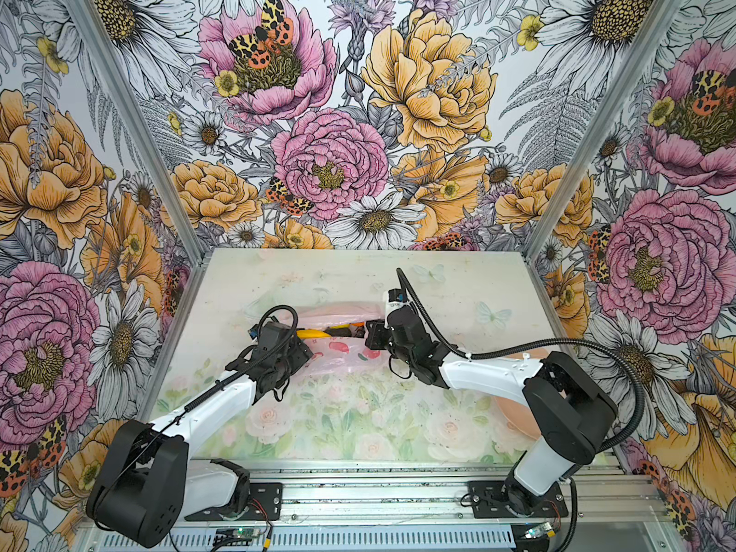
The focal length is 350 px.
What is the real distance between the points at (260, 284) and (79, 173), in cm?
55.8
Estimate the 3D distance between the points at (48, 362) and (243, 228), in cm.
67.2
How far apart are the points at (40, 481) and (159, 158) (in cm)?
79.5
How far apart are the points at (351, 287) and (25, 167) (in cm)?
80.8
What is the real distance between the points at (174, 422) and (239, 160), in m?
0.766
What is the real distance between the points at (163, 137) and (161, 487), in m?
0.885
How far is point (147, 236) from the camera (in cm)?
97.5
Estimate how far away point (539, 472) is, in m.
0.596
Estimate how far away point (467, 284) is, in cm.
116.5
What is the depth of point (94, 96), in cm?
77.7
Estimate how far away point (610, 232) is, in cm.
90.4
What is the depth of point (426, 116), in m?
0.917
